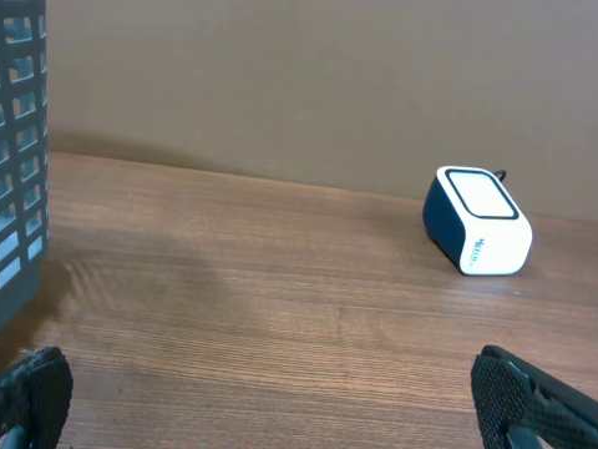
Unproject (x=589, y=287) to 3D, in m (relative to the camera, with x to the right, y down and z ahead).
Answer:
(0.342, 0.074, 0.494)

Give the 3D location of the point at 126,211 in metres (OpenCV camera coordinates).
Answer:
(-0.208, -0.016, 0.474)

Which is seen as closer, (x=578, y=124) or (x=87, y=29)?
(x=87, y=29)

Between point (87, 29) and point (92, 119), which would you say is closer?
point (87, 29)

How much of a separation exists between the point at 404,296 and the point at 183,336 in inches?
8.77

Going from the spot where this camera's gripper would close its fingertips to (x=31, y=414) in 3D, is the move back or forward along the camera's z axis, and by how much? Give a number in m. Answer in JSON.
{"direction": "back", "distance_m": 0.018}

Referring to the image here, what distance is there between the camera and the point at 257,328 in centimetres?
34.3

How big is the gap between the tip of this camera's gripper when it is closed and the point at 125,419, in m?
0.210

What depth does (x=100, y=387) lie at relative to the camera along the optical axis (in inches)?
10.56

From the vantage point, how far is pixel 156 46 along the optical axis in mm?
527

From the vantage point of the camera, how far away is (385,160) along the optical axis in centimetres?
61.6

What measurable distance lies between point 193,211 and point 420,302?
28.4 cm

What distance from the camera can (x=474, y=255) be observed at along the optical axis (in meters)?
0.460

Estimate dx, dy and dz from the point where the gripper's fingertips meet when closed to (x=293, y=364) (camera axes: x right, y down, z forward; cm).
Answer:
(0.2, 7.6, 22.2)

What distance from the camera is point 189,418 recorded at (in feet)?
0.855

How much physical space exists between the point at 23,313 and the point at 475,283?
0.445m

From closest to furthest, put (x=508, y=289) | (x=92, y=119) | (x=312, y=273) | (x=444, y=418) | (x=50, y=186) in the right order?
(x=444, y=418), (x=312, y=273), (x=508, y=289), (x=50, y=186), (x=92, y=119)

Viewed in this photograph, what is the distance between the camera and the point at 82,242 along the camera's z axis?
1.339ft

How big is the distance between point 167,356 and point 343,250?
242 millimetres

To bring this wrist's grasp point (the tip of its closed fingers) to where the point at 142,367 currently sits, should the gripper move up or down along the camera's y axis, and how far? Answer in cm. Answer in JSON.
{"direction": "down", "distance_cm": 7.1}

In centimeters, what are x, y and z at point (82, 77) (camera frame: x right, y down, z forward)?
(-30.3, -20.5, 54.6)

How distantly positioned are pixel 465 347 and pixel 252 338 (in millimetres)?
191

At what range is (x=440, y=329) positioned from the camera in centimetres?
38.3

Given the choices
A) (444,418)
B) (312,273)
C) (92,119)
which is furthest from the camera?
(92,119)

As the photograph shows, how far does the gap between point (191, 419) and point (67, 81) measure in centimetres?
50.6

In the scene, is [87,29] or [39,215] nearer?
[39,215]

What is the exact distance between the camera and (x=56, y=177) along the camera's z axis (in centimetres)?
52.1
